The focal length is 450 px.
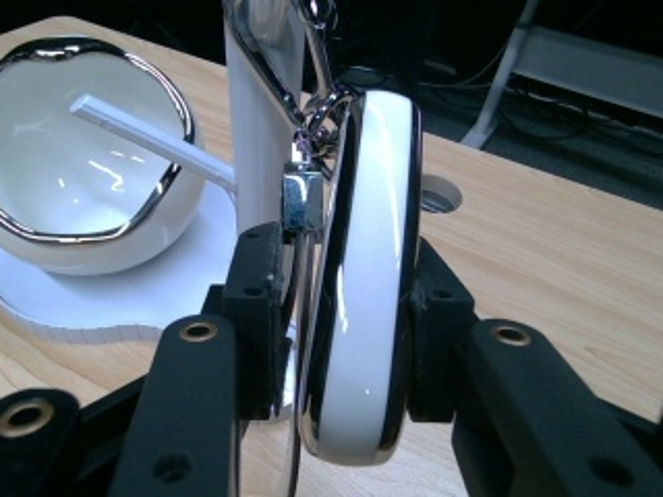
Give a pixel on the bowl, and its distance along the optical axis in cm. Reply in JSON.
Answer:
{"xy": [61, 156], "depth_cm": 27.1}

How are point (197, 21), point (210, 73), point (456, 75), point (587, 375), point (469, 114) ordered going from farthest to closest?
point (456, 75) > point (469, 114) > point (197, 21) > point (210, 73) > point (587, 375)

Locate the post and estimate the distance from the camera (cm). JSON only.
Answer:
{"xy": [262, 133], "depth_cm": 11.2}

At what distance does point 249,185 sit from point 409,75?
1692 mm

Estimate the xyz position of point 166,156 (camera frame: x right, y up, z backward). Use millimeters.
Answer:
(-51, 28, -135)

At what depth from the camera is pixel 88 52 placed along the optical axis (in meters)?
0.231

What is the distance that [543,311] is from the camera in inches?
11.76

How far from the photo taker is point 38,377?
230mm

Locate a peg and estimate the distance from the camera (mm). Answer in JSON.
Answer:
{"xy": [154, 141], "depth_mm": 131}

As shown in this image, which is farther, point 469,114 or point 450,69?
point 450,69

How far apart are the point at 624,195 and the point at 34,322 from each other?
166.3cm

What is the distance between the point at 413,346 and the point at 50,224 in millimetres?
260

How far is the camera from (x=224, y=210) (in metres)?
0.318

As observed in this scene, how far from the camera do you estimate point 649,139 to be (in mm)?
1693

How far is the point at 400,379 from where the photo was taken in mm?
75

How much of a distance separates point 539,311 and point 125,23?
150.5 cm

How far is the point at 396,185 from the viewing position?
0.085m

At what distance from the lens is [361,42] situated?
1.843 meters

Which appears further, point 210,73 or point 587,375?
point 210,73

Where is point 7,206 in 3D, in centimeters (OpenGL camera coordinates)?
(-18.2, 2.4, -23.6)

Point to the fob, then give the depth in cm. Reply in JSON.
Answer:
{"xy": [365, 270], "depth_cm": 7.9}
